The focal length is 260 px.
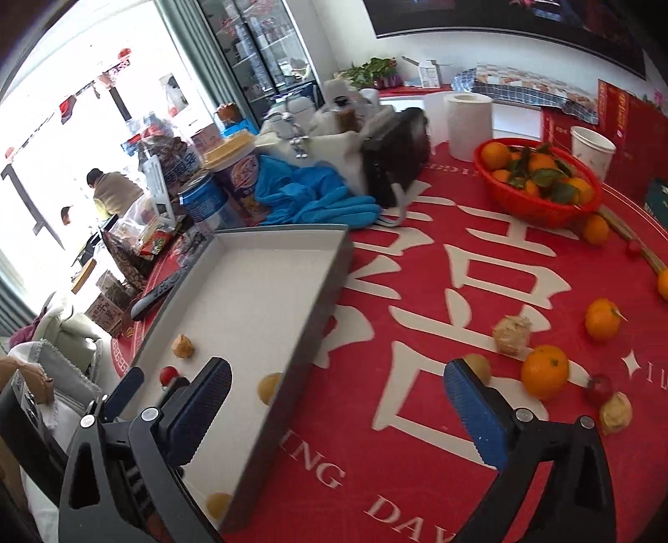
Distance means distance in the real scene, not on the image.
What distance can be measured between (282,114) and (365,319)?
24.9 cm

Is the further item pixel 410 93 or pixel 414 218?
pixel 410 93

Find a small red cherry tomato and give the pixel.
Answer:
(168,375)

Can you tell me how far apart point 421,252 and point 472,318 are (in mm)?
86

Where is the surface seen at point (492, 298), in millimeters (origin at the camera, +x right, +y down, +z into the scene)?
(129, 11, 186)

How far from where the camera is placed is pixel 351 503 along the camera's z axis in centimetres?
12.5

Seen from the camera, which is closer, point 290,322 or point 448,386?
point 448,386

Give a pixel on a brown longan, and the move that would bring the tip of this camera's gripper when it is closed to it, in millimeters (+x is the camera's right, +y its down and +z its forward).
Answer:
(266, 386), offset (-52, 37, 43)

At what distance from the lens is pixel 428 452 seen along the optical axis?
134 millimetres

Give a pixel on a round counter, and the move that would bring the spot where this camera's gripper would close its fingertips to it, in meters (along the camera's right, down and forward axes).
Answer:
(417, 301), offset (0.067, -0.024, 0.079)

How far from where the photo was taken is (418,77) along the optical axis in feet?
3.930

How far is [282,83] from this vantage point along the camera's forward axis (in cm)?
162.7

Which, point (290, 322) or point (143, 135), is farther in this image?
point (143, 135)

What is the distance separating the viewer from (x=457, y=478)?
4.55 inches

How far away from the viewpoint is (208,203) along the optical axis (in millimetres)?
298

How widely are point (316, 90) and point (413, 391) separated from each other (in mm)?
2020

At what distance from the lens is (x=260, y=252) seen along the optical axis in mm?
313

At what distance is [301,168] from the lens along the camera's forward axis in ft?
1.013

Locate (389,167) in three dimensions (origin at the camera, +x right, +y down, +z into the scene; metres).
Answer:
(0.057, -0.128, 0.254)

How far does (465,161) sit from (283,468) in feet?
1.427

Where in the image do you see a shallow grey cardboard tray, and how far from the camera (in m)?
(329, 288), 0.213 m
